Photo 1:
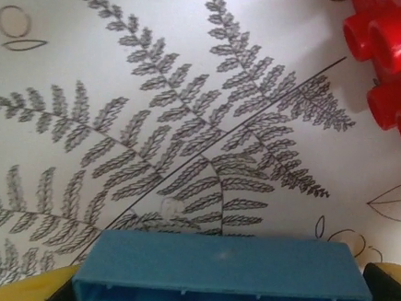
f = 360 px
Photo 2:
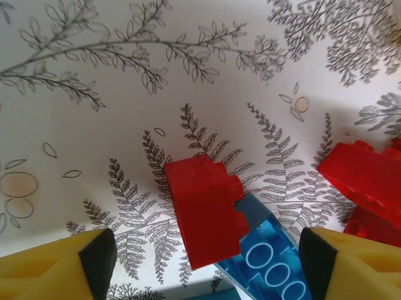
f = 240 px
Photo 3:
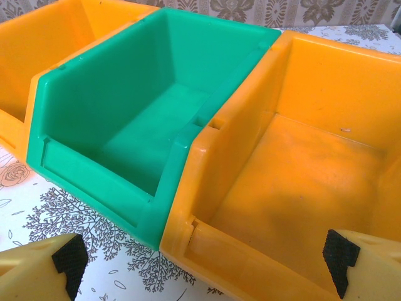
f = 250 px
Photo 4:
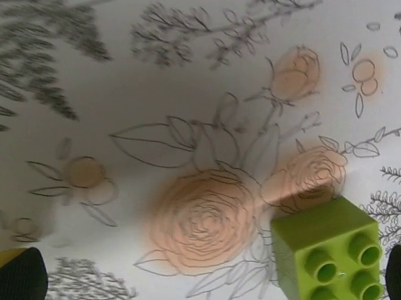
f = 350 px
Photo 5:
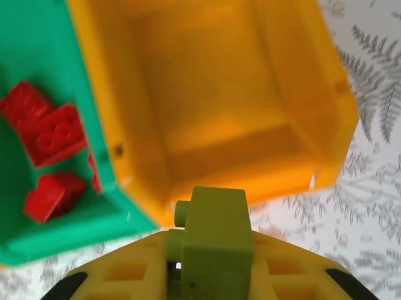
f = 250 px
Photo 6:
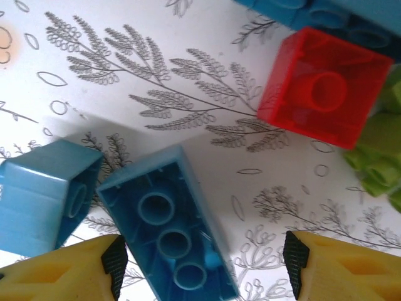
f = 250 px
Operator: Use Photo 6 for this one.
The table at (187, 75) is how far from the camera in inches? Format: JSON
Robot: {"estimate_in": 3.9}
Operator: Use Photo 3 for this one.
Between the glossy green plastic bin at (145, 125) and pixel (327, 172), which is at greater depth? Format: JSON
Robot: {"estimate": "glossy green plastic bin at (145, 125)"}
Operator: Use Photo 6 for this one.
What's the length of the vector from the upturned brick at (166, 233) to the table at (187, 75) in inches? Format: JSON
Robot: {"estimate_in": 2.5}
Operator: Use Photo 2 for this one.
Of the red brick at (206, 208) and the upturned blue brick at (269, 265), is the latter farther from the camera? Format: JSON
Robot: {"estimate": true}
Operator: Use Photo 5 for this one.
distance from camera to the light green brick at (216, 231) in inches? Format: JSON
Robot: {"estimate_in": 2.7}
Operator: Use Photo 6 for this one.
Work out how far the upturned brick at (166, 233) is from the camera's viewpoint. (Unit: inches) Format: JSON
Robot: {"estimate_in": 3.8}
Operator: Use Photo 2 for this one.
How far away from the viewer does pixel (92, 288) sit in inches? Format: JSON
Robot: {"estimate_in": 3.0}
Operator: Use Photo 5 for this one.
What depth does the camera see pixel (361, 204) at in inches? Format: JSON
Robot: {"estimate_in": 7.3}
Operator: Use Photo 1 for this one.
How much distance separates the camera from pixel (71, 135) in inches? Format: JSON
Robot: {"estimate_in": 3.6}
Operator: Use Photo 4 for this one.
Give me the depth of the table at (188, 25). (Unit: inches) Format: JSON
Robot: {"estimate_in": 3.9}
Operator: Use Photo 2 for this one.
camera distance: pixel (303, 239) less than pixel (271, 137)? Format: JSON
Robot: {"estimate": true}
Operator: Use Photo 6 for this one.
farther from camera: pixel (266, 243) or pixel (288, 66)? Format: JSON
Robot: {"estimate": "pixel (266, 243)"}
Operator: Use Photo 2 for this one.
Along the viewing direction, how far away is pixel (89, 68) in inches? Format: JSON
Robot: {"estimate_in": 3.5}
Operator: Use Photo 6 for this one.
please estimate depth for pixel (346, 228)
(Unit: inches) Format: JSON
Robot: {"estimate_in": 4.7}
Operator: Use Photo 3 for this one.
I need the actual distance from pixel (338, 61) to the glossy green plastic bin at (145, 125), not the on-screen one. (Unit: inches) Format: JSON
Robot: {"estimate_in": 6.8}
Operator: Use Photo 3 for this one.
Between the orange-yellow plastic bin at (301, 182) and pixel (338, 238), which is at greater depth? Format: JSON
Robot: {"estimate": "orange-yellow plastic bin at (301, 182)"}
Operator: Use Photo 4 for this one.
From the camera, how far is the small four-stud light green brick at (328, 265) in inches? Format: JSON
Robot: {"estimate_in": 4.5}
